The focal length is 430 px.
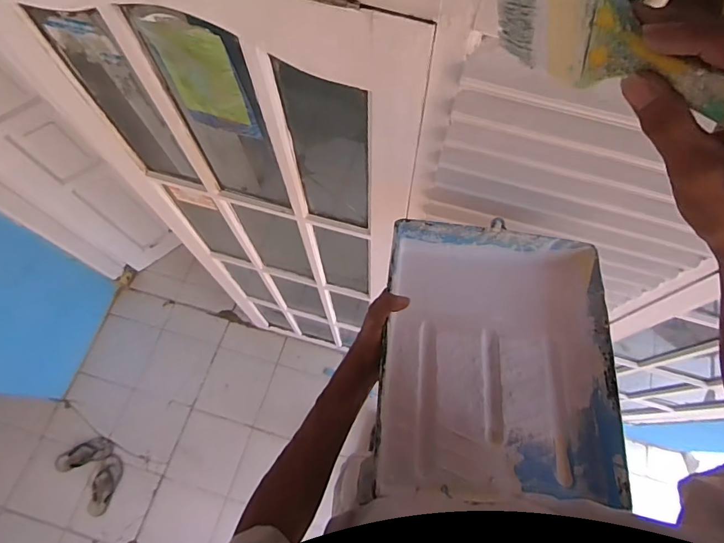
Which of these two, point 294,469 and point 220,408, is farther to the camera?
point 220,408

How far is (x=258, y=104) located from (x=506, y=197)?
377mm

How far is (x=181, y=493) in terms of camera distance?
7.314 ft

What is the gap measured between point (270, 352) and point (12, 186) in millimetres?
1269

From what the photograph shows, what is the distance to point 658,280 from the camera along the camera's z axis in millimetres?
701

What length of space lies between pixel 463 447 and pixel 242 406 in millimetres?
1990

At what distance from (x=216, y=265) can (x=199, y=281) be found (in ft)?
3.977

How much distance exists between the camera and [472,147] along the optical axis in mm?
557

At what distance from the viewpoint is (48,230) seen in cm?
195.1

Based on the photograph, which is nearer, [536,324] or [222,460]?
[536,324]

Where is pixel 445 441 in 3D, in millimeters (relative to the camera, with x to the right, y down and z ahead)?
(101, 204, 515)

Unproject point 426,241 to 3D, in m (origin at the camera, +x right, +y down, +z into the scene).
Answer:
(0.092, -0.042, 0.603)

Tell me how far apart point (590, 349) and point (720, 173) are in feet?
1.323

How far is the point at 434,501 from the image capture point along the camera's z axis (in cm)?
48.2

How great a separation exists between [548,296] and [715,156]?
408 mm

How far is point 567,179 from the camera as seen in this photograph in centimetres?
54.2

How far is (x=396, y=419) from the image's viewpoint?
20.60 inches

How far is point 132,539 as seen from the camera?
7.232 feet

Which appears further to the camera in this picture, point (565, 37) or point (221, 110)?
point (221, 110)

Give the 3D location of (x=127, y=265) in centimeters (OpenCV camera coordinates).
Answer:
(-124.9, -3.4, 240.7)

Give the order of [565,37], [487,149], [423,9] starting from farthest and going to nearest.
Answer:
[487,149]
[423,9]
[565,37]

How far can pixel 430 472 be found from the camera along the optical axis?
501 millimetres

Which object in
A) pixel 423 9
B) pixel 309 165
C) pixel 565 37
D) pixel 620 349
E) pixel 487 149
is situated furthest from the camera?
pixel 309 165
